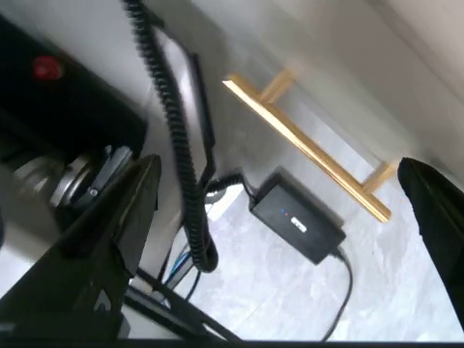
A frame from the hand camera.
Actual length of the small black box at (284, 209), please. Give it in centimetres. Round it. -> 21
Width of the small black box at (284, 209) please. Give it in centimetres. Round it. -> 10
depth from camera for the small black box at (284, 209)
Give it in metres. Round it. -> 0.68
